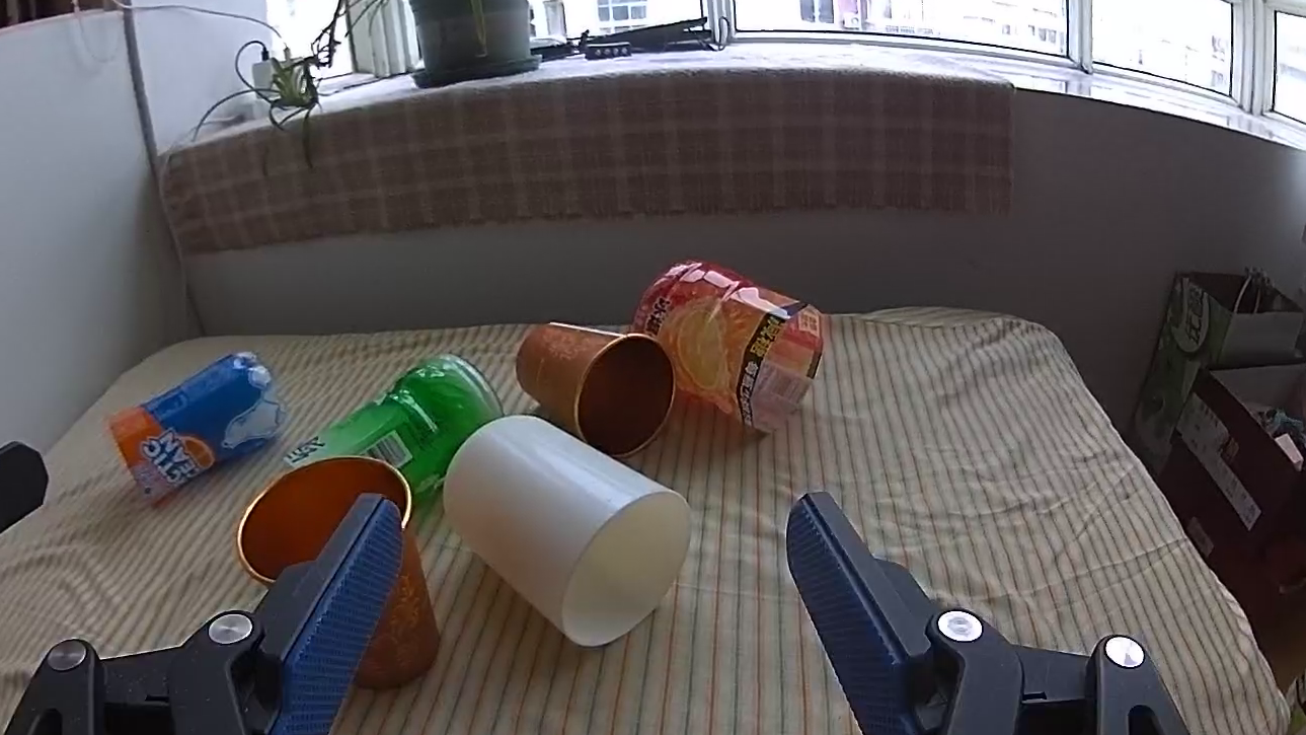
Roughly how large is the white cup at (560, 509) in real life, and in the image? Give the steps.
Physical size ≈ 11.0 cm
Edge pixels: (475, 432), (661, 600)
Size in pixels = √((661 - 475)² + (600 - 432)²) = 251 px
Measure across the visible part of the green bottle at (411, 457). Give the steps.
Physical size ≈ 5.7 cm
Edge pixels: (373, 401), (434, 491)
Size in pixels = √((434 - 373)² + (491 - 401)²) = 109 px
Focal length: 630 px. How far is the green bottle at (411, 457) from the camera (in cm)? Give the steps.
Depth = focal length · physical size / size in pixels = 630 · 5.7 / 109 = 32.9 cm
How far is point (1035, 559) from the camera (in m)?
0.234
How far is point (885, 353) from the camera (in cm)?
40.7
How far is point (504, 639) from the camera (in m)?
0.247
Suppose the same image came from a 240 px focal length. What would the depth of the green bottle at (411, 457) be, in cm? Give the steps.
Depth = focal length · physical size / size in pixels = 240 · 5.7 / 109 = 12.6 cm
